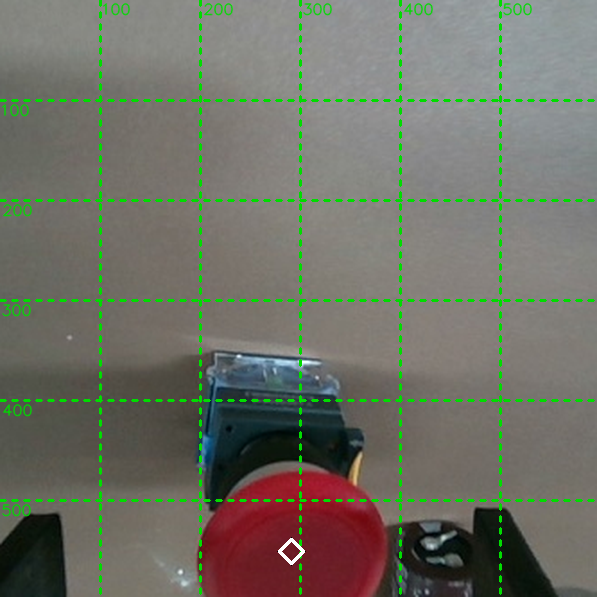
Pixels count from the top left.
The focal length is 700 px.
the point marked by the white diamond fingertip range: 29 mm.
